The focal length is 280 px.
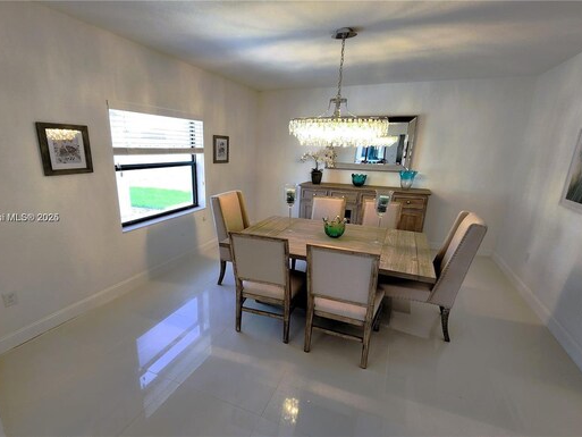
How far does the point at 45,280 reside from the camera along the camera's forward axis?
6.74ft

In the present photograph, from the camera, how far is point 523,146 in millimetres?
3669

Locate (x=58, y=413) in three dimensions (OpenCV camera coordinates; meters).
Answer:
(-1.28, 1.07, 1.47)

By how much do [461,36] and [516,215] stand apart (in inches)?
92.4

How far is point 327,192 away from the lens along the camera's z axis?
4.21 meters

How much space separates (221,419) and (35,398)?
110 cm

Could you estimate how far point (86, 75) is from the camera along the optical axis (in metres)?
2.13

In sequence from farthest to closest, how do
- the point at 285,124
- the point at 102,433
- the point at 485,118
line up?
the point at 285,124
the point at 485,118
the point at 102,433

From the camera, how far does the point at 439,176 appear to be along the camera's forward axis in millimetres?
4071

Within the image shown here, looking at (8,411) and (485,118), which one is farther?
(485,118)

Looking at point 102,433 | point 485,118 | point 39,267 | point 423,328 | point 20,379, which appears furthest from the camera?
point 485,118

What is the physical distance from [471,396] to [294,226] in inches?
71.9

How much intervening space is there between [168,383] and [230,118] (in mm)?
3395

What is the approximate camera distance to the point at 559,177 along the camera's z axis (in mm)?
2754

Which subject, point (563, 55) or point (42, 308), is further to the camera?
point (563, 55)

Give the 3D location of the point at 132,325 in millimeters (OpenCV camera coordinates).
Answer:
(-1309, 874, 2230)

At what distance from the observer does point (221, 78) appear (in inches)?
146

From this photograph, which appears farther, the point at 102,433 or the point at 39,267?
the point at 39,267

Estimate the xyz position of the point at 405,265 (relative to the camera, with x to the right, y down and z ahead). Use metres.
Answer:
(0.81, 0.33, 2.05)

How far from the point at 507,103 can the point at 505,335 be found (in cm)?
287

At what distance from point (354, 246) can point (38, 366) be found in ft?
7.82

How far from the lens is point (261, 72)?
3437 millimetres

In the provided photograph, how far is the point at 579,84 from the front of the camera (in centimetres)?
263
